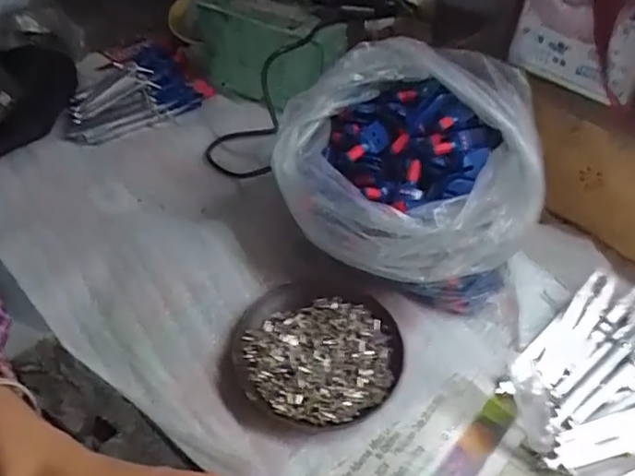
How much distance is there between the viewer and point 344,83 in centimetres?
45.3

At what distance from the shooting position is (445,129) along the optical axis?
42.1 centimetres

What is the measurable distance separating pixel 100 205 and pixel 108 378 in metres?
0.177

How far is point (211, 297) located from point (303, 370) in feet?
0.292

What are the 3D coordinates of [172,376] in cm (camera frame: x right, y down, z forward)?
(-10.0, 9.5, 38.1)

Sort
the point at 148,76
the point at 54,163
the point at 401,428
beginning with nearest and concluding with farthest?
the point at 401,428 → the point at 54,163 → the point at 148,76

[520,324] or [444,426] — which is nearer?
[444,426]

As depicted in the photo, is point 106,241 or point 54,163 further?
point 54,163

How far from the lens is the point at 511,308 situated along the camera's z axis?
0.435 m

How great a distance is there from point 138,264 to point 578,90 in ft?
1.326

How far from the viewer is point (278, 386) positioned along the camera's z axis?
1.227ft

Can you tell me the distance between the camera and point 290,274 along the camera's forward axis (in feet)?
1.400

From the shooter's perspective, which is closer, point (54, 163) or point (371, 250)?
point (371, 250)

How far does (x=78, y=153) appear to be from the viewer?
53.5cm

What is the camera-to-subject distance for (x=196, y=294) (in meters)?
0.412

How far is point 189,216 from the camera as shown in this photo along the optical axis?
490 mm

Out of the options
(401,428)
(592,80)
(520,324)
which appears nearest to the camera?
(401,428)

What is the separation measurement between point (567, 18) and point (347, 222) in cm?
24.4

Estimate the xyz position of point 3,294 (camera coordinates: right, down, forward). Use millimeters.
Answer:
(-224, 41, 396)

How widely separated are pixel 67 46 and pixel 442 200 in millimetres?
483

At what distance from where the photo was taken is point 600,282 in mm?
439

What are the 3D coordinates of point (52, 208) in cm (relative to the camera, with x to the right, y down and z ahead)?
(-22.5, -2.5, 47.1)

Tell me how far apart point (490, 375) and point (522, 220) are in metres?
0.115
